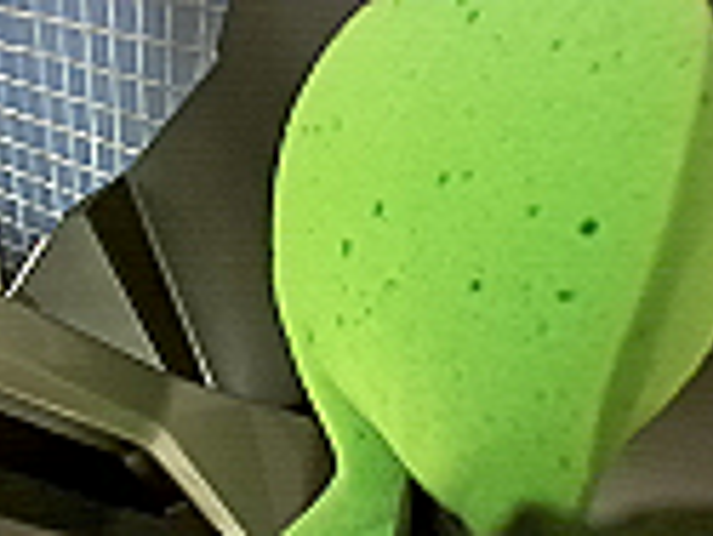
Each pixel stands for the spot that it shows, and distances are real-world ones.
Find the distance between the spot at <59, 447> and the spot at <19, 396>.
34 millimeters
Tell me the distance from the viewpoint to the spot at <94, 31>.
703 millimeters
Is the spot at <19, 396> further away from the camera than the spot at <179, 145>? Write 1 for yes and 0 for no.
0
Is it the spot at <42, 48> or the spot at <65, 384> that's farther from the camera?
the spot at <42, 48>
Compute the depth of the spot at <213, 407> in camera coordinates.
227 millimeters
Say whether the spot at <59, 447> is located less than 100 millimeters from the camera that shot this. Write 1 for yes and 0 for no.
0
